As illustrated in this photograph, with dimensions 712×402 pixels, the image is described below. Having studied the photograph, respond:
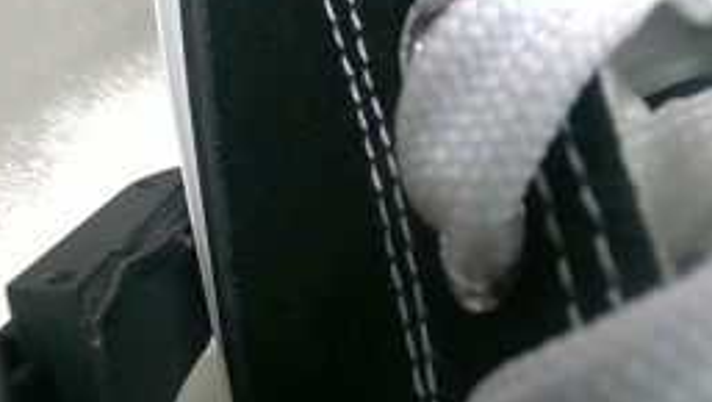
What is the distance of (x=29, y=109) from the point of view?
1.070 feet

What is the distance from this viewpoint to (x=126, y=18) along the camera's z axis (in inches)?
13.25

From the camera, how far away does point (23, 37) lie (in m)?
0.330

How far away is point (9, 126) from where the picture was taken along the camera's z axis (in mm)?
324

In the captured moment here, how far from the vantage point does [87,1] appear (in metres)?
0.336

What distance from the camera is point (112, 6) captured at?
0.337 meters

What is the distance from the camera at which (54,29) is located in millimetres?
332

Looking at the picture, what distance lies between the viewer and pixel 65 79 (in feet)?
1.082
